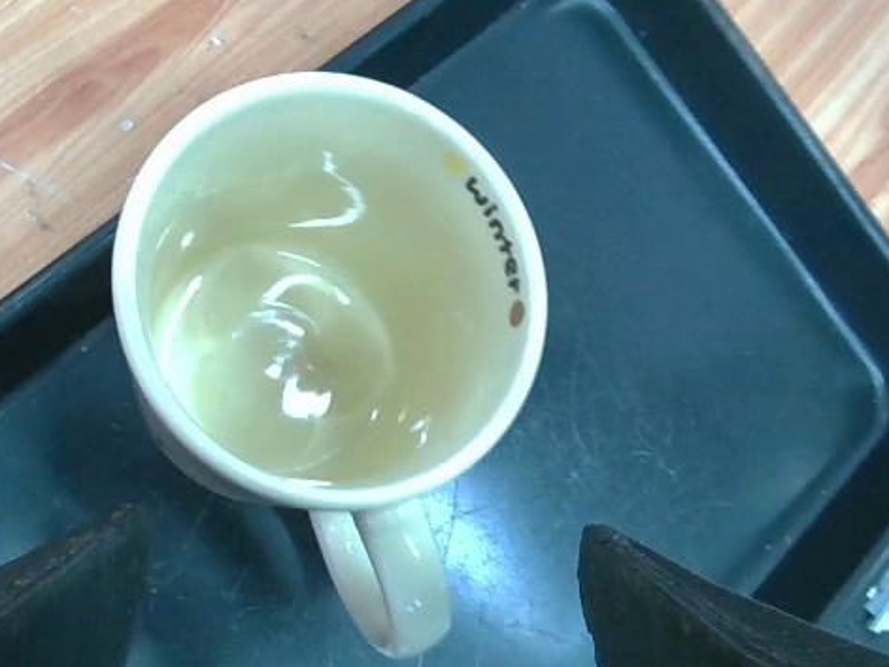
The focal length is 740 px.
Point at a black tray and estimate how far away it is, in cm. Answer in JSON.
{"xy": [744, 393], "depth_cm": 26.9}
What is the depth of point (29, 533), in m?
0.202
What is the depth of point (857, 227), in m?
0.261
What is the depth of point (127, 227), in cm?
12.2
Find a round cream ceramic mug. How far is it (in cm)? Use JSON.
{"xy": [321, 206], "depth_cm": 17.2}
